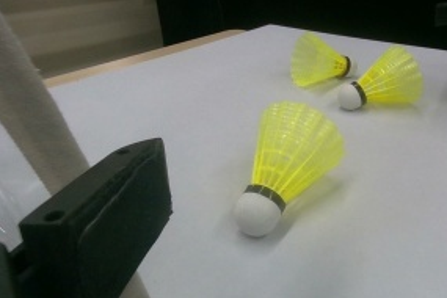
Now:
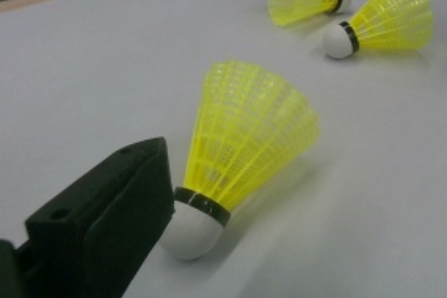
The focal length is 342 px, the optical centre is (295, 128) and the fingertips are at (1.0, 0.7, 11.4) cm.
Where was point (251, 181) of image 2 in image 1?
[300, 181]
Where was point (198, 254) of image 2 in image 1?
[264, 232]
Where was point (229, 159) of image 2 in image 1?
[285, 165]
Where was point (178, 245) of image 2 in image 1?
[251, 222]
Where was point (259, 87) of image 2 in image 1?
[304, 117]
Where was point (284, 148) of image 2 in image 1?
[322, 160]
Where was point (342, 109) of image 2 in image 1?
[357, 144]
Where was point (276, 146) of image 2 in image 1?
[316, 158]
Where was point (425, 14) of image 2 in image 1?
[416, 75]
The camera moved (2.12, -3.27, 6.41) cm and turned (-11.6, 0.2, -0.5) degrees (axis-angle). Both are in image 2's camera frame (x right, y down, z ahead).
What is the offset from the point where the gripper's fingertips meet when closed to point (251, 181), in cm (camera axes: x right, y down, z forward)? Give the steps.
Same point in image 1: (300, 181)
Lens distortion: small
With the camera's turn undone = (300, 181) rotated by (11.6, -0.2, 0.5) degrees = (299, 111)
Parallax in y = 111 - 181 = -70 px
Pixels from centre = 111 - 128 = -17 px
Depth = (focal length * move down - pixels from centre * move ahead) / parallax = (342 * (-3.27) - (-17) * 6.41) / (-70) = (-1118.34 - (-108.97)) / (-70) = -1009.37 / (-70) = 14.4 cm
Right of the camera = (x - centre x) * depth / focal length = (251 - 295) * 14.4 / 342 = -1.9 cm
Down from the camera = (y - centre y) * depth / focal length = (181 - 128) * 14.4 / 342 = 2.2 cm
From the fingertips = (right, down, depth) - fingertips = (-1.9, 2.2, 14.4) - (1.0, 0.7, 11.4) = (-2.9, 1.5, 3.0) cm
If I closed now, would that point be between the fingertips? no
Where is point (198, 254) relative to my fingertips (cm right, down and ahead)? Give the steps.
Same point in image 1: (264, 232)
Lens distortion: small
With the camera's turn undone = (264, 232) rotated by (11.6, -0.2, 0.5) degrees = (263, 160)
Parallax in y = 160 - 254 = -94 px
Pixels from centre = 160 - 128 = 32 px
Depth = (focal length * move down - pixels from centre * move ahead) / parallax = (342 * (-3.27) - 32 * 6.41) / (-94) = (-1118.34 - 205.12) / (-94) = -1323.46 / (-94) = 14.1 cm
Right of the camera = (x - centre x) * depth / focal length = (198 - 295) * 14.1 / 342 = -4.0 cm
Down from the camera = (y - centre y) * depth / focal length = (254 - 128) * 14.1 / 342 = 5.2 cm
From the fingertips = (right, down, depth) - fingertips = (-4.0, 5.2, 14.1) - (1.0, 0.7, 11.4) = (-5.0, 4.5, 2.7) cm
If I closed now, would that point be between the fingertips? no
